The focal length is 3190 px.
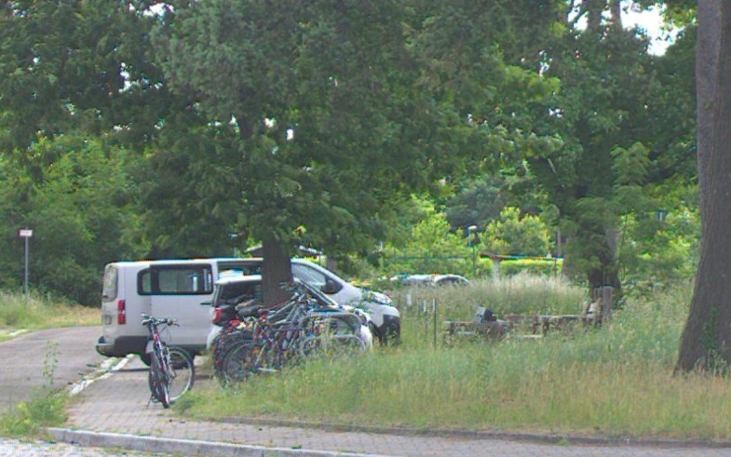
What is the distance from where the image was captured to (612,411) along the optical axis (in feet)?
91.1

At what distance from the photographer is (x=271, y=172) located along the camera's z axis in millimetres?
45440

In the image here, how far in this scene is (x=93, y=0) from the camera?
161ft

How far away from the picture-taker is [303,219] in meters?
45.6

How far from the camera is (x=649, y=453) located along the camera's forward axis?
2603 cm

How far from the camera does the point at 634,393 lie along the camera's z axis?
101ft
